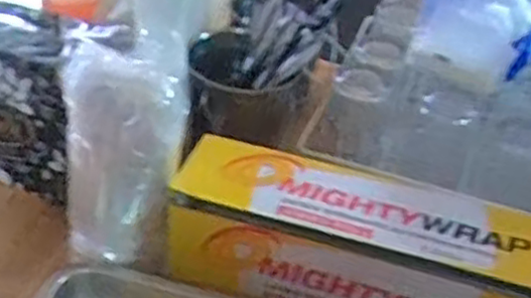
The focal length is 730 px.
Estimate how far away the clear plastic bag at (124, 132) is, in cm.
65.4
